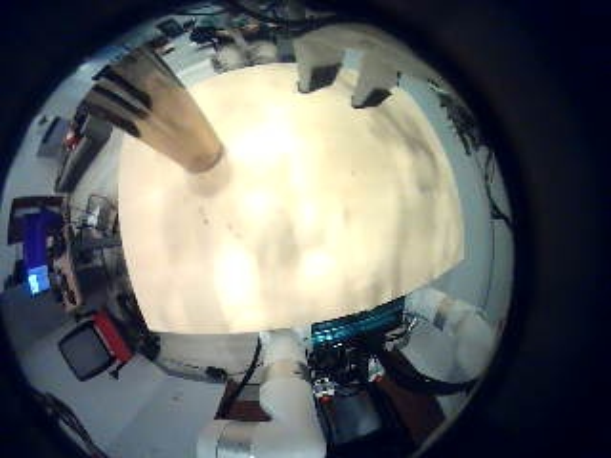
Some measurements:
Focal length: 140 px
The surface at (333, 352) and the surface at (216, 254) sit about 44 cm from each other.
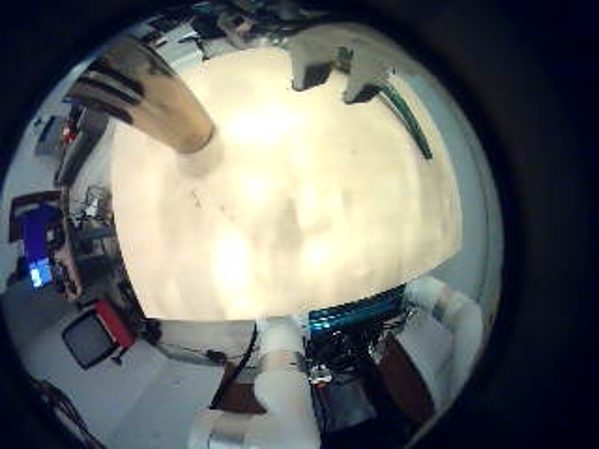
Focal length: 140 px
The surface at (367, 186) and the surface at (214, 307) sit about 43 cm from each other.
